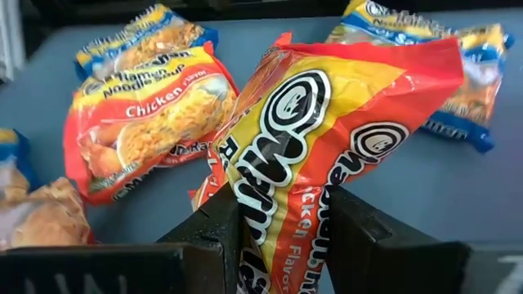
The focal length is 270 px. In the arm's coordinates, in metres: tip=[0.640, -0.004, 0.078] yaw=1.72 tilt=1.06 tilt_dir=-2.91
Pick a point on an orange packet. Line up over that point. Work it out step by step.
Orange packet: pixel (328, 122)
Where the gripper would land: (283, 191)
Gap right in the picture ≈ 0.014 m
Gap up in the picture ≈ -0.005 m, ignoring height (the point only appears above the landing spot because of the viewpoint)
Picture right, in the arm's axes = (cos(yaw), sin(yaw)) = (cos(1.72), sin(1.72)) = (-0.149, 0.989)
Picture up, in the arm's axes = (-sin(yaw), cos(yaw)) = (-0.989, -0.149)
Move = gap right * picture right + gap up * picture up = 0.014 * (-0.149, 0.989) + (-0.005) * (-0.989, -0.149) = (0.003, 0.015) m
New position = tip + move = (0.640, -0.004) + (0.003, 0.015) = (0.643, 0.011) m
Distance to move = sqrt(0.003^2 + 0.015^2) = 0.015 m
Lined up to begin with (within 0.02 m)? 0.015 < 0.02, so yes
